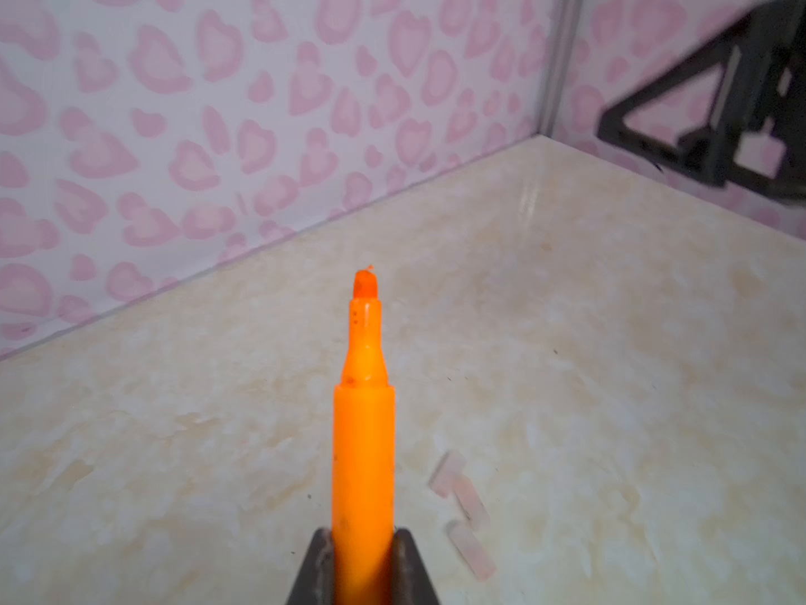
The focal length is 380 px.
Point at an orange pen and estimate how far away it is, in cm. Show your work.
Position in the image: (365, 398)
Edge pixels: (333, 470), (393, 471)
Apparent size = √((393 - 333)² + (471 - 470)²) = 60 px
Physical size ≈ 1.4 cm
Distance = focal length · physical size / apparent size = 380 · 1.4 / 60 = 8.9 cm
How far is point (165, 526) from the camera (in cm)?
32.5
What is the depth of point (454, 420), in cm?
35.8
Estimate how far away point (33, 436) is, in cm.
40.4
